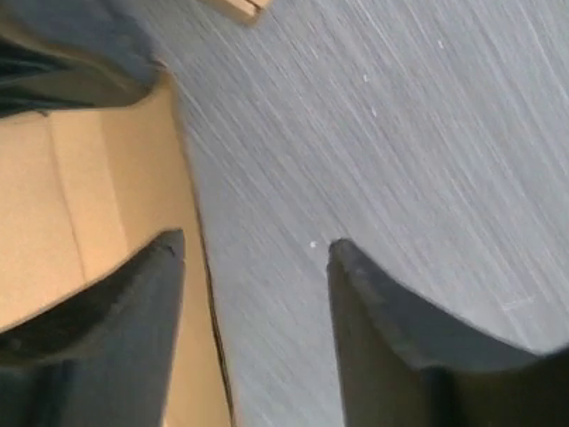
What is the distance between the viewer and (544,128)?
0.385m

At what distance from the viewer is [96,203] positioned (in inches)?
11.81

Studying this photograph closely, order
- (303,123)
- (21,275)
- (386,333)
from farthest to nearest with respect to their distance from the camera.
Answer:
(303,123)
(21,275)
(386,333)

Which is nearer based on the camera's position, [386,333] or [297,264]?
[386,333]

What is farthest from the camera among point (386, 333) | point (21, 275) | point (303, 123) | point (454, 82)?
point (454, 82)

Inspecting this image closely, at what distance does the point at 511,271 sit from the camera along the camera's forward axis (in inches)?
15.54

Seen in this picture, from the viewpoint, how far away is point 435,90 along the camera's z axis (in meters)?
0.355

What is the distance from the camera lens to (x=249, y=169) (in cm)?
32.4

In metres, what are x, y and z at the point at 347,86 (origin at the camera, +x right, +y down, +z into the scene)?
(0.038, -0.078, 0.335)

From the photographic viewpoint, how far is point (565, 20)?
0.378m

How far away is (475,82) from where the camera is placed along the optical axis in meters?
0.363

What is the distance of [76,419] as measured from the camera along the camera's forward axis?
0.067 meters

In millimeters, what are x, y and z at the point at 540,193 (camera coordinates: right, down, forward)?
(179, -14, 392)

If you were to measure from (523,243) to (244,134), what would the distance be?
215 millimetres

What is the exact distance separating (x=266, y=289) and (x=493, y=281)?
0.164 m

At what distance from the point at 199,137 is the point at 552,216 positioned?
0.259 meters

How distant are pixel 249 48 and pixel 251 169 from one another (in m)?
0.070

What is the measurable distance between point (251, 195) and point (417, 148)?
114mm

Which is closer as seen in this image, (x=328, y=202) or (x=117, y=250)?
(x=117, y=250)

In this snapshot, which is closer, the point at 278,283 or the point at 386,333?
the point at 386,333

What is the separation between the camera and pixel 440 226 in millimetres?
371

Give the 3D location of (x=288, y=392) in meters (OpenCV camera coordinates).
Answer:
(0.002, 0.112, 0.355)

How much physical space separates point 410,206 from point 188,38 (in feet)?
0.574
